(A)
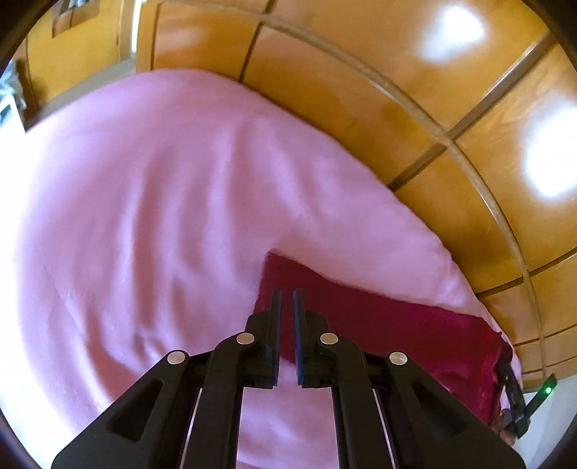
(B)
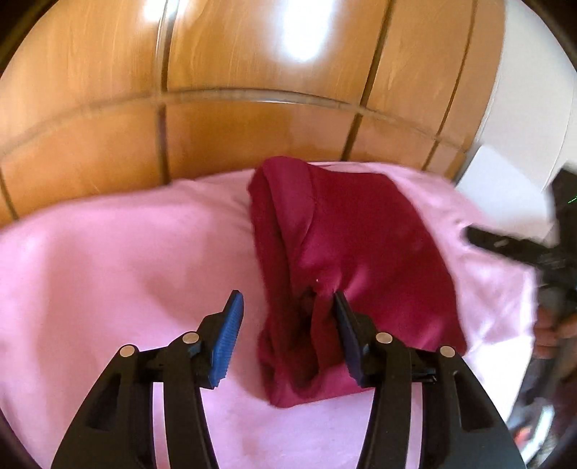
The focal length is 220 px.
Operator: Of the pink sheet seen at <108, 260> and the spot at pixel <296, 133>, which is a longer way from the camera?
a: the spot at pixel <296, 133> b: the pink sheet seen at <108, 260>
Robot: a: the spot at pixel <296, 133>
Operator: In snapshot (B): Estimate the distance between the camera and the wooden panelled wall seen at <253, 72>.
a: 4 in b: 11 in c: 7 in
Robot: b: 11 in
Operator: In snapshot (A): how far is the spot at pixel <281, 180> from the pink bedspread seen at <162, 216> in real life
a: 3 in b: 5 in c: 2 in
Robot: b: 5 in
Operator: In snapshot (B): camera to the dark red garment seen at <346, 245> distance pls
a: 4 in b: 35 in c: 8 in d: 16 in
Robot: c: 8 in
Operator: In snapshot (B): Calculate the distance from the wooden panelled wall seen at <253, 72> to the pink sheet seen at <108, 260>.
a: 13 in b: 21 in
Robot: a: 13 in
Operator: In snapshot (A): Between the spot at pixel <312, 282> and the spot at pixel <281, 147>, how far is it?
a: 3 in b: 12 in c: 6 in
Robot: c: 6 in
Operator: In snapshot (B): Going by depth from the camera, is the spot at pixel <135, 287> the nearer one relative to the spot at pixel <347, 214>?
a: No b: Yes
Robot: b: Yes
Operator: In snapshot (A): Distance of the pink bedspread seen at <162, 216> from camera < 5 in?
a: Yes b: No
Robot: b: No
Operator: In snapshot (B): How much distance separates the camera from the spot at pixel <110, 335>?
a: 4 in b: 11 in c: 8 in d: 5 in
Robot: d: 5 in
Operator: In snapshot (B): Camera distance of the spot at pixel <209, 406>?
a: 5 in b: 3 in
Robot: a: 5 in
